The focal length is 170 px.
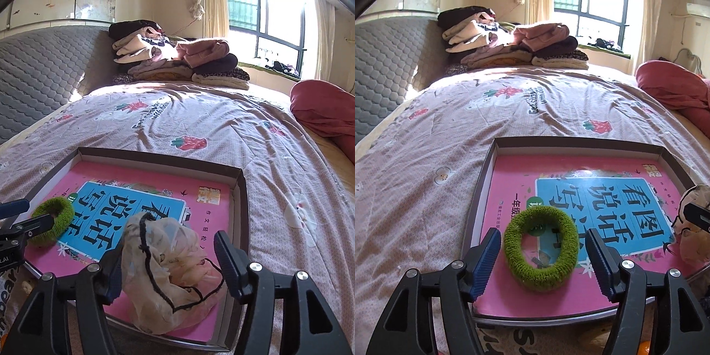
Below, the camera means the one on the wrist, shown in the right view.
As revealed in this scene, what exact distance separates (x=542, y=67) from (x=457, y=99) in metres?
0.724

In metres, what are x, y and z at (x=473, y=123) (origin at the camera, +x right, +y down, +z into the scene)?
(-0.124, -0.113, 0.325)

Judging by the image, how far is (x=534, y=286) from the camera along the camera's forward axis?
11.2 centimetres

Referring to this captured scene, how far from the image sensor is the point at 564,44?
2.666 ft

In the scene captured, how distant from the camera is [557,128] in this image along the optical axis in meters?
0.317

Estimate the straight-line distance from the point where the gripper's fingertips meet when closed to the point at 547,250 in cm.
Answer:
3.3

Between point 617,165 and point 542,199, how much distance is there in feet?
0.445

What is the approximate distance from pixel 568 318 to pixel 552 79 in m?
0.679

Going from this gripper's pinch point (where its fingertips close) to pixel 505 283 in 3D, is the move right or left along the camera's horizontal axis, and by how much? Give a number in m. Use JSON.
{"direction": "left", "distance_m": 0.034}

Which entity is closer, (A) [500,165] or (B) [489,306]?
(B) [489,306]

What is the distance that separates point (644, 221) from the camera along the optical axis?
16.5 cm

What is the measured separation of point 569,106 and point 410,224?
0.403 metres

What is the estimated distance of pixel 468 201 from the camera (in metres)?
0.191

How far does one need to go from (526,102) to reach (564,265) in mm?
383

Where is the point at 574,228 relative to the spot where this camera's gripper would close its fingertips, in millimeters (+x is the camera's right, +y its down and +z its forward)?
(30, 4, 20)

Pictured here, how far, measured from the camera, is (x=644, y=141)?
30.1 centimetres

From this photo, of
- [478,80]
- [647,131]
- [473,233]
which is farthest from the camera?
[478,80]

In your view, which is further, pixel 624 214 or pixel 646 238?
pixel 624 214

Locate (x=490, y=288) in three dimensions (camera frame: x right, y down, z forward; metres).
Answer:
(-0.038, 0.094, 0.119)

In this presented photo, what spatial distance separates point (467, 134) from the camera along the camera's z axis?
29.7 centimetres

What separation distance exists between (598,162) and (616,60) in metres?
2.872

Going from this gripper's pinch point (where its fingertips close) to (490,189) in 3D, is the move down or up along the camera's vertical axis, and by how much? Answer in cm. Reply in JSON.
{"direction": "up", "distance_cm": 2.9}

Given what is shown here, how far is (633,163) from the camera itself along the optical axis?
0.243m

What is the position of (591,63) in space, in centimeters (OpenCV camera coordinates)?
(89.1, -183.7, 211.0)

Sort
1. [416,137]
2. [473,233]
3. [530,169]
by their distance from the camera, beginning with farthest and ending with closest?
[416,137] > [530,169] > [473,233]

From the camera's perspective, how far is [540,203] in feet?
0.619

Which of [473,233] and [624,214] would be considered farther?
[624,214]
